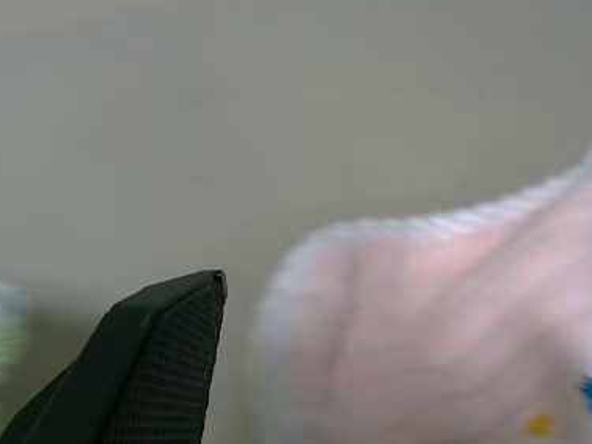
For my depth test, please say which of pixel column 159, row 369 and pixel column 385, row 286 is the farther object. pixel column 385, row 286
